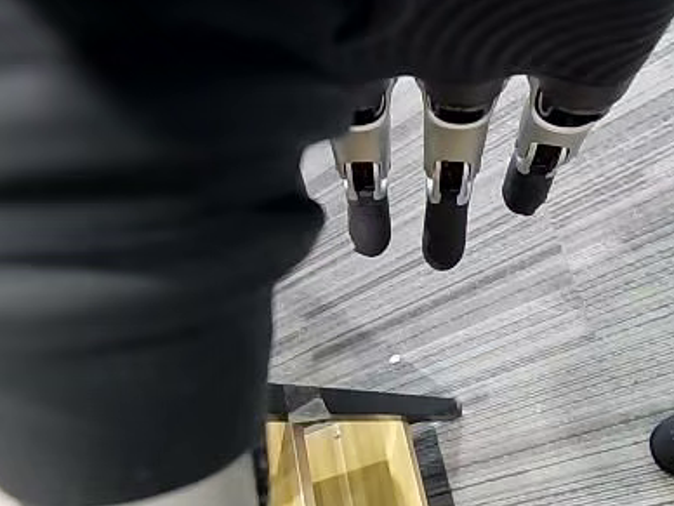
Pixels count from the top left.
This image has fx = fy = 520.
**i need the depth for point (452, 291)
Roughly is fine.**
65 centimeters

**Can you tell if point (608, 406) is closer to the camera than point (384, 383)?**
yes

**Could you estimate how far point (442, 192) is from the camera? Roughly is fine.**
15 centimeters

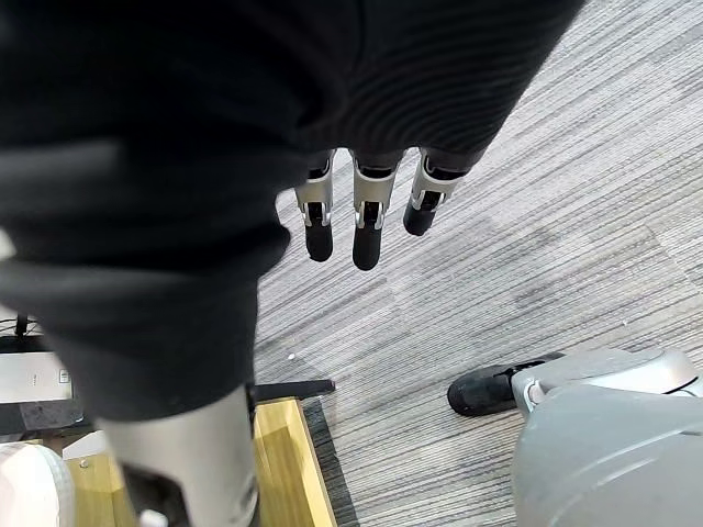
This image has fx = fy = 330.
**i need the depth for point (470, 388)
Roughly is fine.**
50 centimeters

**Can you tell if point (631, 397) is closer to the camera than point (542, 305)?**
yes

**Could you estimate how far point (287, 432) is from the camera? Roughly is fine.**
54 centimeters

